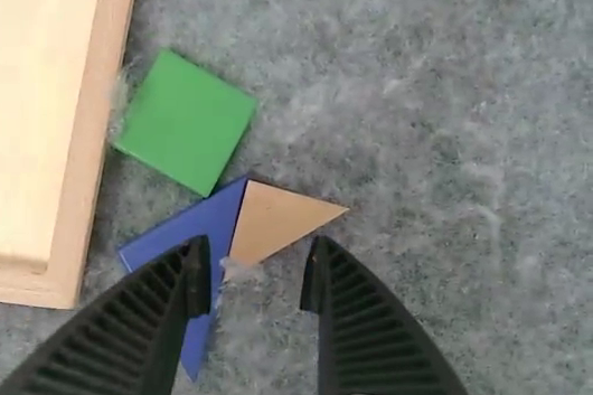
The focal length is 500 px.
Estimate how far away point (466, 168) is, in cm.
18.2
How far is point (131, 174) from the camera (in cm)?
16.6
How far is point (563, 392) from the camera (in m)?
0.19
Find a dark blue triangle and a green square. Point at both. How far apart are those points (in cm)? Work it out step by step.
Dark blue triangle: at (214, 216), depth ≈ 16.2 cm
Green square: at (186, 122), depth ≈ 16.3 cm
Gap across the image ≈ 3.2 cm
Depth gap = 16.3 - 16.2 = 0.1 cm
Straight-line distance = √(gap across the image² + depth gap²) = √(3.2² + 0.1²) = 3.2 cm
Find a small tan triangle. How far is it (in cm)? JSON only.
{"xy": [275, 216], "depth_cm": 16.5}
